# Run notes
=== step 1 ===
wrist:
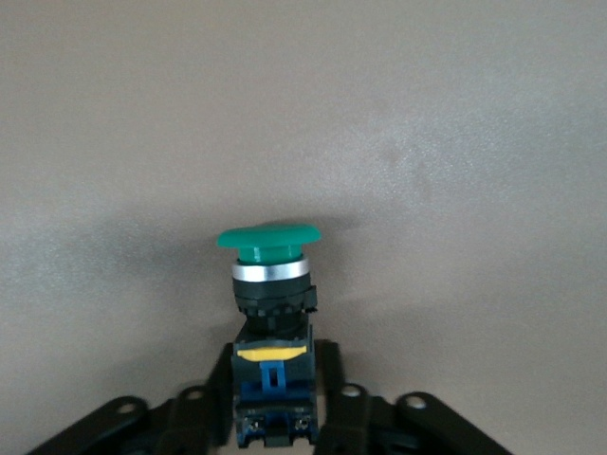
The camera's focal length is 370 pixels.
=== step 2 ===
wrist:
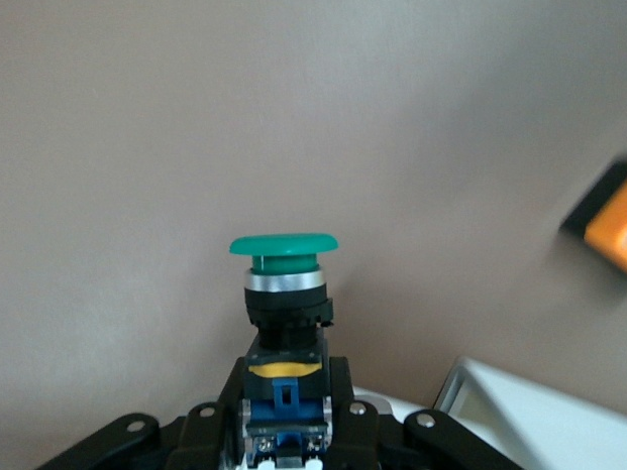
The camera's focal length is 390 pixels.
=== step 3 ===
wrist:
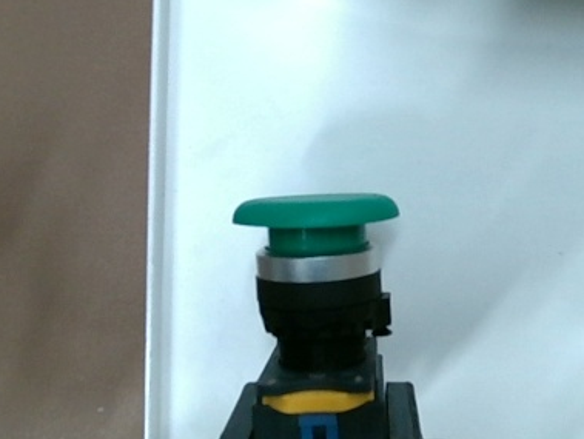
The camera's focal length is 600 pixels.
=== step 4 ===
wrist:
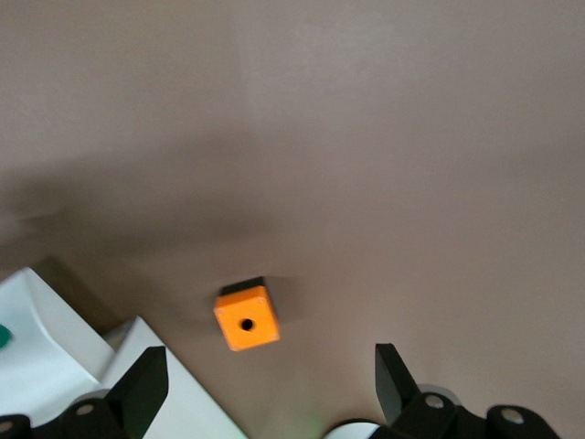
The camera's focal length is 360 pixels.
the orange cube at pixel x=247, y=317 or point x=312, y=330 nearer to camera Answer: orange cube at pixel x=247, y=317
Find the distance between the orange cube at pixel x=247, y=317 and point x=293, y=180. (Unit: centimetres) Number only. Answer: 21.0
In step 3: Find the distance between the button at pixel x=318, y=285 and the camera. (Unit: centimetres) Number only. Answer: 13.2
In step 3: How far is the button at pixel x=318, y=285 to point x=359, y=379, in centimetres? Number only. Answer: 2.2
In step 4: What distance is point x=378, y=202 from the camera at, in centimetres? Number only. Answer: 52.9
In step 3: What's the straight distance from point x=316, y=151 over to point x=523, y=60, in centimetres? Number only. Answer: 6.8
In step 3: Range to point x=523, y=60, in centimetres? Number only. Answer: 16.9
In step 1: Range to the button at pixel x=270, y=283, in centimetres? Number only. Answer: 13.0
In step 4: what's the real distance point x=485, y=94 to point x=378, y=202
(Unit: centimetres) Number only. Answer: 20.6
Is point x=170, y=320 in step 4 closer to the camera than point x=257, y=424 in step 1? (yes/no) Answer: No
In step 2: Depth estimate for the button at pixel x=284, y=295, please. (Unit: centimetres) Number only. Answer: 12.9
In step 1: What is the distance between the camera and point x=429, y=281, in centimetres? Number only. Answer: 16.2
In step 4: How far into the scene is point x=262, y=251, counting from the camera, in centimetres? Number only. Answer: 54.8
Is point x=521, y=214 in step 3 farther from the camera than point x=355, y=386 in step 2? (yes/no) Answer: No
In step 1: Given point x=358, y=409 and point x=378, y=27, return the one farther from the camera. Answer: point x=378, y=27
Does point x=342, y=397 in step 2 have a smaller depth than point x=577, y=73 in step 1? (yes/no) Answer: Yes
